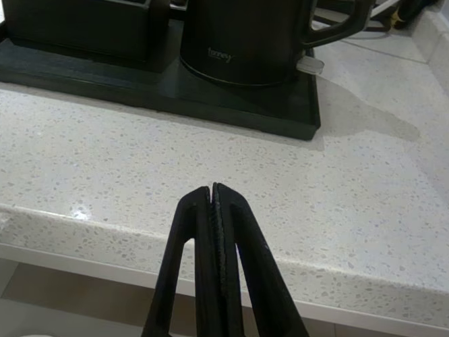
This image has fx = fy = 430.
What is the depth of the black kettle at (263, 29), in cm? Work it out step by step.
Actual size: about 17.9 cm
Edge pixels: (183, 29), (361, 29)
Size in the image = 361 - 183 = 178 px
Depth = focal length * actual size / size in the image = 430 * 17.9 / 178 = 43.2 cm
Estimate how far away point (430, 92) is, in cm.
50.6
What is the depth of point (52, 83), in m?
0.40
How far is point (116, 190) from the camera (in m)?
0.32
